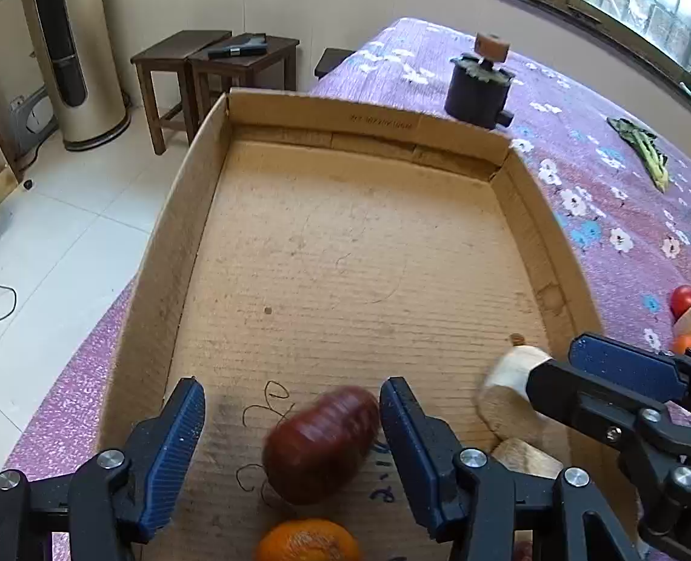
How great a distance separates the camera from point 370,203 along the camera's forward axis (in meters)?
0.219

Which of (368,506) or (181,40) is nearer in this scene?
(368,506)

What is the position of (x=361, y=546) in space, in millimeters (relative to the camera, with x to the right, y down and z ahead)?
(10, 97, 112)

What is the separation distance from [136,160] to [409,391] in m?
1.675

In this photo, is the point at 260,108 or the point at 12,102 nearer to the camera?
the point at 260,108

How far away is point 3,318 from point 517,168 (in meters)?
1.421

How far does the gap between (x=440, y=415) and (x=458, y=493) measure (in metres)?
0.080

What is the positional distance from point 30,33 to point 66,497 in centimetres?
208.6

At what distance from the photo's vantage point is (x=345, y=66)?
0.360m

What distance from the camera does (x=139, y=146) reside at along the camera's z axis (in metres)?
1.453

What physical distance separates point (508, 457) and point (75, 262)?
135.5cm

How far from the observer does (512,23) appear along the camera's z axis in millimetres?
954

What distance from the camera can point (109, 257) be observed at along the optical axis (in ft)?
3.543

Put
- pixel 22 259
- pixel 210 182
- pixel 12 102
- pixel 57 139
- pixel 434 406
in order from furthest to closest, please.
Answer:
1. pixel 57 139
2. pixel 12 102
3. pixel 22 259
4. pixel 210 182
5. pixel 434 406

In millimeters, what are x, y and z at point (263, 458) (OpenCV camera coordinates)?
(-26, 60, 114)

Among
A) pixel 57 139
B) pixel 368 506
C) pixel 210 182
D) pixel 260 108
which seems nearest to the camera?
pixel 368 506

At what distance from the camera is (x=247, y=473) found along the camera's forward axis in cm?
12.1

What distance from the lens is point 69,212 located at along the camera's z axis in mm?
1176

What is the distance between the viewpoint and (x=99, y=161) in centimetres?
137.1

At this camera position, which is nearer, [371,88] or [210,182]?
[210,182]

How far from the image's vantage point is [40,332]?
0.872m

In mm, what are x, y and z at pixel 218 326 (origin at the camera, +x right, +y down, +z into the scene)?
(-55, 20, 154)

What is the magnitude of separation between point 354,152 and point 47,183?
1717 mm
